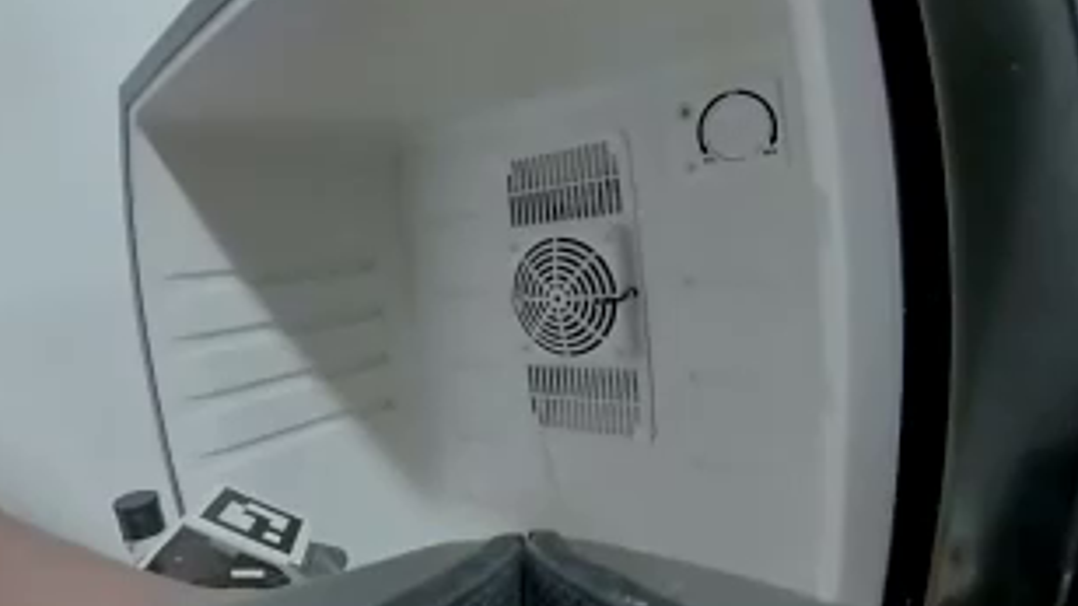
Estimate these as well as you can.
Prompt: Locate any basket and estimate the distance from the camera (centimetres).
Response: No basket in view, so I can't say.

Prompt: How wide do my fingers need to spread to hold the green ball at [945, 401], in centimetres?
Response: I don't see any green ball in this image.

